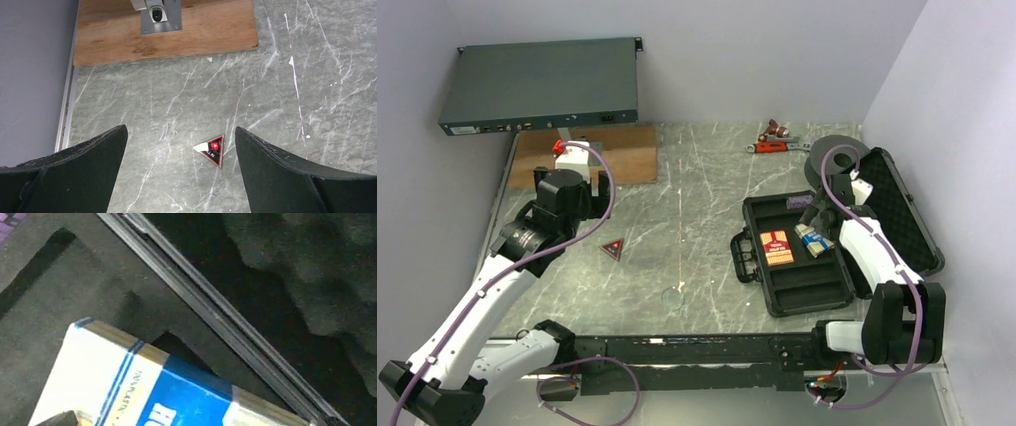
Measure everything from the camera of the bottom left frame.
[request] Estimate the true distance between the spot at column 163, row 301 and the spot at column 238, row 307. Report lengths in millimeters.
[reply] 28 millimeters
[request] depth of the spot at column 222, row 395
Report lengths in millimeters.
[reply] 148 millimeters
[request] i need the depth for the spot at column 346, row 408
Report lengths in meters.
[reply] 0.161 meters
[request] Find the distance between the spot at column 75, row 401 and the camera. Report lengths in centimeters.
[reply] 15.0 centimeters
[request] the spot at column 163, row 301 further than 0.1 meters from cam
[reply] Yes
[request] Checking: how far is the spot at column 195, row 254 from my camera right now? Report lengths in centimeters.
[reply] 15.9 centimeters
